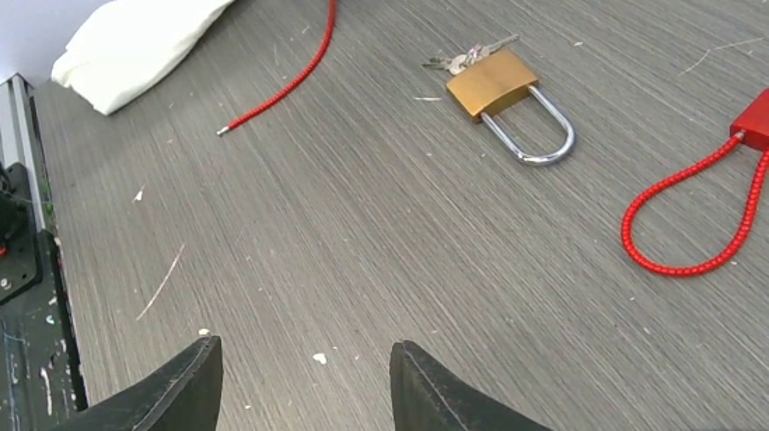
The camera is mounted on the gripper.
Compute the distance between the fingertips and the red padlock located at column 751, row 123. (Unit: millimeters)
348 millimeters
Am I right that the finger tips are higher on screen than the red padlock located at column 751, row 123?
no
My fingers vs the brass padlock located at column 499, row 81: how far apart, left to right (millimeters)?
right 146 millimeters
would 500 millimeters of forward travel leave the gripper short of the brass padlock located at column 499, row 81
no
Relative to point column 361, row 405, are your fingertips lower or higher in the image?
higher
